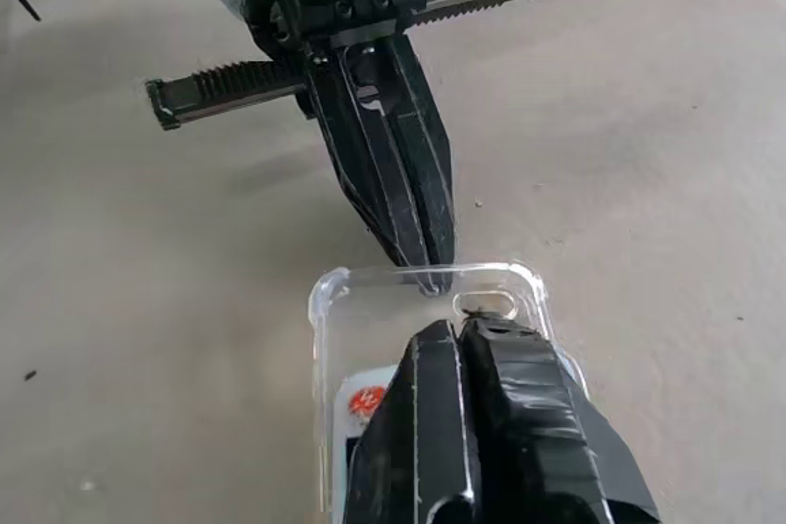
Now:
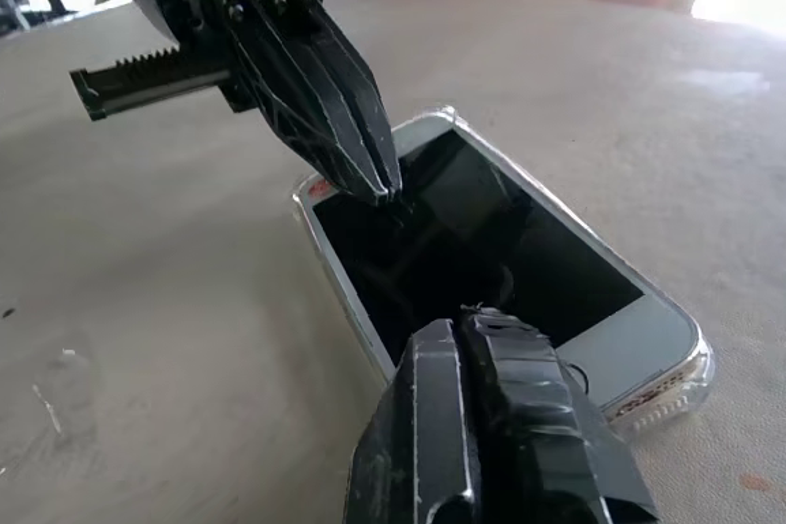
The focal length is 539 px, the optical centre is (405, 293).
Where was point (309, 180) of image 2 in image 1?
hidden
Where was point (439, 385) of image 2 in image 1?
on the gripper
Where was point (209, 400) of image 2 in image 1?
out of view
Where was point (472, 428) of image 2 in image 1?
on the gripper
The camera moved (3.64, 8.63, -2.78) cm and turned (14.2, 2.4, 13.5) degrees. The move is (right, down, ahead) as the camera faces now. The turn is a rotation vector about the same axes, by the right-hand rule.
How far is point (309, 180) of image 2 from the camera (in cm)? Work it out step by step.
Same point in image 1: hidden, so can't triangulate
Estimated depth ≈ 14.6 cm
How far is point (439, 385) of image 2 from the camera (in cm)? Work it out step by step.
Same point in image 1: it moves with the camera, so can't triangulate
Estimated depth ≈ 7.1 cm
